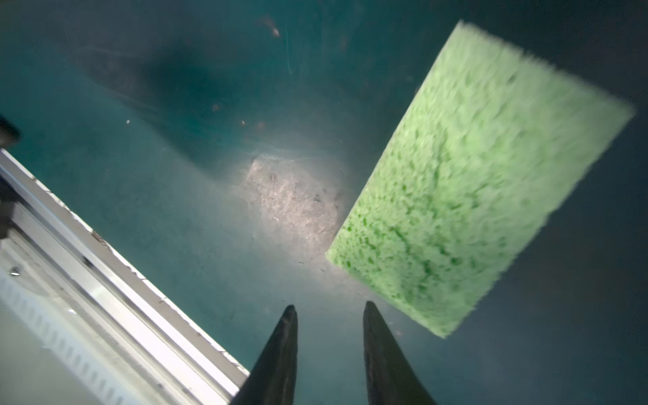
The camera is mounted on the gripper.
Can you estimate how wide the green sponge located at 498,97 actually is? 3.3 in
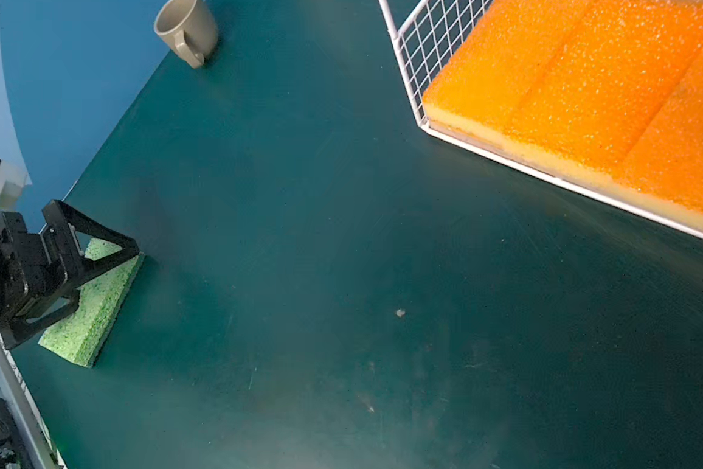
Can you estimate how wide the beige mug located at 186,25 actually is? 3.0 in
